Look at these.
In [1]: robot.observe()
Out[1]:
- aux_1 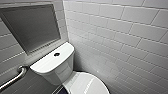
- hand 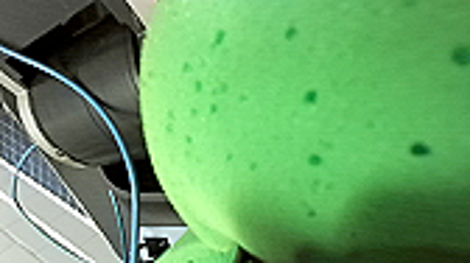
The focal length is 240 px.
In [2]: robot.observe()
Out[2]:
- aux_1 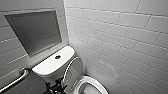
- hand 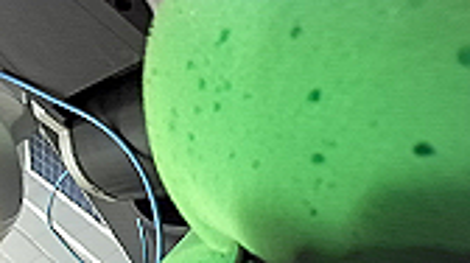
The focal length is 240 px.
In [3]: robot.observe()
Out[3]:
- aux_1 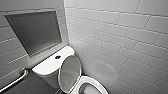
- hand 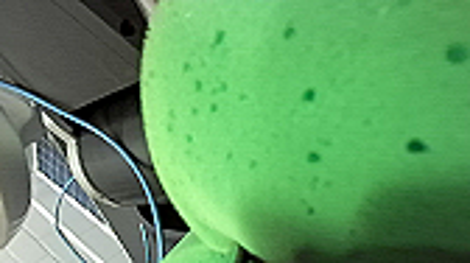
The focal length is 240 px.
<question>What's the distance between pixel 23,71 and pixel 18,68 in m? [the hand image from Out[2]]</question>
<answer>0.004 m</answer>
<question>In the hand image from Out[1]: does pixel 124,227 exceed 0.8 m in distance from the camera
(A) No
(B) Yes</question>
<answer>A</answer>
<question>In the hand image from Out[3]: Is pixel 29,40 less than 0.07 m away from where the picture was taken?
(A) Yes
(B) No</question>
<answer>B</answer>
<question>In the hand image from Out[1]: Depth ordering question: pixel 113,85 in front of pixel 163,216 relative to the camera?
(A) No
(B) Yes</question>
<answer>B</answer>
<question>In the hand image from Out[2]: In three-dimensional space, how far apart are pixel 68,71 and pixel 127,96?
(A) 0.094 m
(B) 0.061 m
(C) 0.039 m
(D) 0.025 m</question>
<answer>C</answer>
